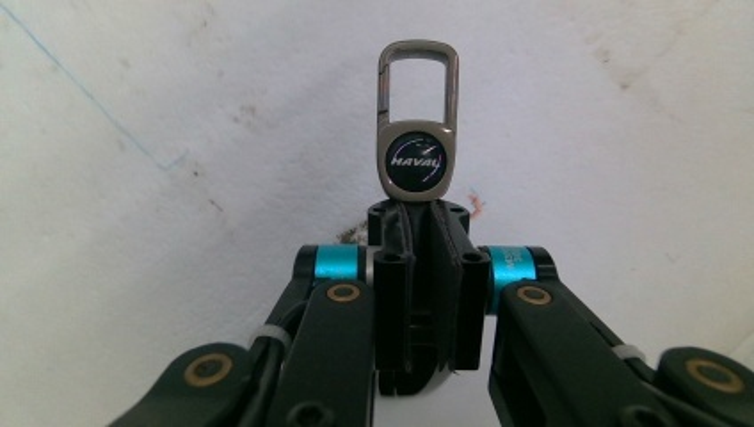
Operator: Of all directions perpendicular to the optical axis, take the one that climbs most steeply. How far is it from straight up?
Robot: 84 deg
